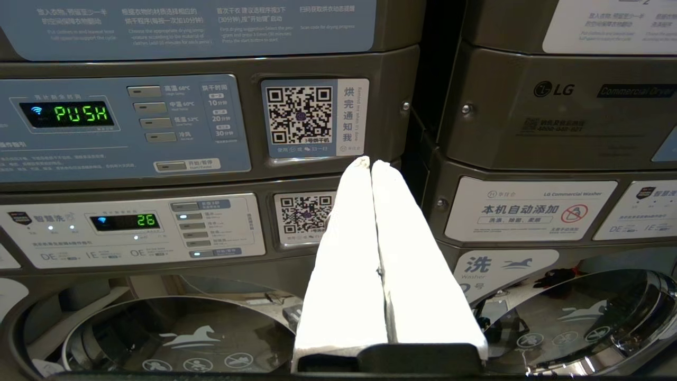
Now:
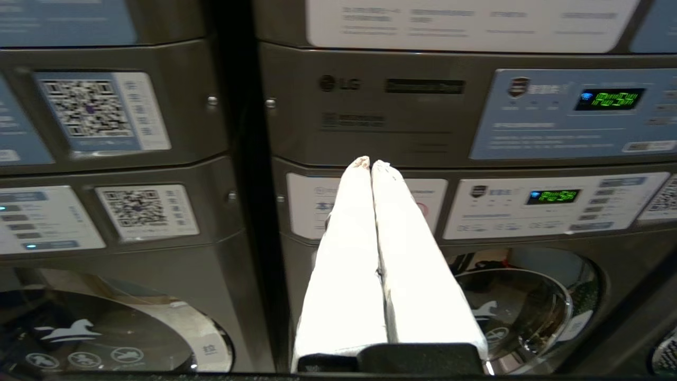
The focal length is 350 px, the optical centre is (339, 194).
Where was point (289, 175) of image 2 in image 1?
[462, 180]
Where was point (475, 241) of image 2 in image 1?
[622, 241]
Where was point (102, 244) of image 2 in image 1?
[263, 251]
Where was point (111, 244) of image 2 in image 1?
[269, 251]
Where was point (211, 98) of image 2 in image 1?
[405, 104]
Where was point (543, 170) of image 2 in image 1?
out of view
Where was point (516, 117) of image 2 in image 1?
out of view
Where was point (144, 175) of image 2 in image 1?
[327, 181]
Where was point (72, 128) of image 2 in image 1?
[277, 135]
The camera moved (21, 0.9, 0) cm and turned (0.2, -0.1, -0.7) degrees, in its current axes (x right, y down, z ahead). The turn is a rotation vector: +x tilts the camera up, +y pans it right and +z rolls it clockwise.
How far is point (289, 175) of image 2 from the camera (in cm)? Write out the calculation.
Match in image 1: (462, 180)
Lens distortion: small
Corrected for the turn = (462, 180) rotated by (-0.2, 0.1, 0.7) degrees = (463, 183)
Disparity in x = 463 - 289 = 174 px
Pixels from centre = 463 - 339 = 124 px
Depth = (focal length * move right - pixels from centre * move ahead) / disparity = (350 * 21 - 124 * 0) / 174 = (7350 - 0) / 174 = 7350 / 174 = 42.2 cm
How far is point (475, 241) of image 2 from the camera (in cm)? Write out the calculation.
Match in image 1: (622, 241)
Lens distortion: small
Corrected for the turn = (622, 241) rotated by (-0.2, 0.1, 0.7) degrees = (623, 246)
Disparity in x = 623 - 475 = 148 px
Pixels from centre = 623 - 339 = 284 px
Depth = (focal length * move right - pixels from centre * move ahead) / disparity = (350 * 21 - 284 * 0) / 148 = (7350 - 0) / 148 = 7350 / 148 = 49.7 cm
